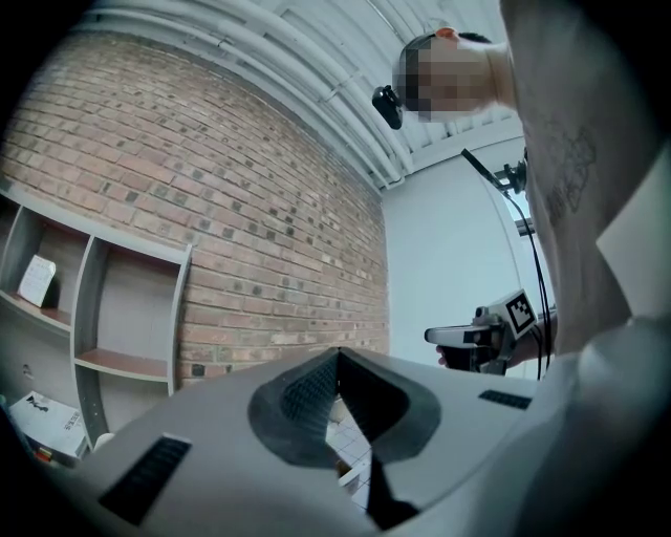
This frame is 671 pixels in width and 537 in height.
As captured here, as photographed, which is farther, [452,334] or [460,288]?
[460,288]

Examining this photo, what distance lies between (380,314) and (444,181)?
57.79 inches

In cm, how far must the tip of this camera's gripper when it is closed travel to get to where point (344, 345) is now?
84.0

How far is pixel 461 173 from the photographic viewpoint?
3.959ft

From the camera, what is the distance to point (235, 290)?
0.50 meters

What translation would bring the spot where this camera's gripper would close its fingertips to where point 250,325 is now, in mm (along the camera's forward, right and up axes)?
(399, -315, -150)

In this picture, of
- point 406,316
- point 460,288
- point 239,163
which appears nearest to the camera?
point 239,163

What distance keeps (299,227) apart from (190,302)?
0.56 m

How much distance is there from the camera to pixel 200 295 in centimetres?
40.8

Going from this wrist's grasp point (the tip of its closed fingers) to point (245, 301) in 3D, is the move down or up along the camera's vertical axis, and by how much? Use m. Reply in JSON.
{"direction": "down", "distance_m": 0.064}

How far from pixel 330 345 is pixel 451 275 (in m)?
1.07

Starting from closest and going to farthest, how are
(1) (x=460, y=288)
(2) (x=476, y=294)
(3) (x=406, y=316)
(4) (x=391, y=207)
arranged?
(2) (x=476, y=294) → (1) (x=460, y=288) → (3) (x=406, y=316) → (4) (x=391, y=207)

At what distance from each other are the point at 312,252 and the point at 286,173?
0.46 meters

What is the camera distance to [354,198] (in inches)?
49.91

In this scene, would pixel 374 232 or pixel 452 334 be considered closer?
pixel 452 334

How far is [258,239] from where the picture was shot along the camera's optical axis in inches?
23.40

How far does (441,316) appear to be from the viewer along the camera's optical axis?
108.7 cm

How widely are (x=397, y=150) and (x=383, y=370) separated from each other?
5.181ft

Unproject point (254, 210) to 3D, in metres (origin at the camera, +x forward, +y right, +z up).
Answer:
(0.597, -0.340, 0.243)

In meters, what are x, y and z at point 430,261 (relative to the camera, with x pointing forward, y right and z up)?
(1.264, 0.820, 0.060)

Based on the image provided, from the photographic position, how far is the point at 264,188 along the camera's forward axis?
0.65m

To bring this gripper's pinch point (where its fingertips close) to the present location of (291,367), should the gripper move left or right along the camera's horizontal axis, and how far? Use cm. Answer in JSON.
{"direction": "left", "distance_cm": 3.3}

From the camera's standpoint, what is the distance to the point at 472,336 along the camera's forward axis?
186mm

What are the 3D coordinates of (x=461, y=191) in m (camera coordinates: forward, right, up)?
(1.185, 1.189, 0.732)

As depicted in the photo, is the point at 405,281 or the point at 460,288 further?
the point at 405,281

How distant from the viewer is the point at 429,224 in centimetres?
134.4

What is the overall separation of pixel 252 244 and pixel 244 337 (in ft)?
1.12
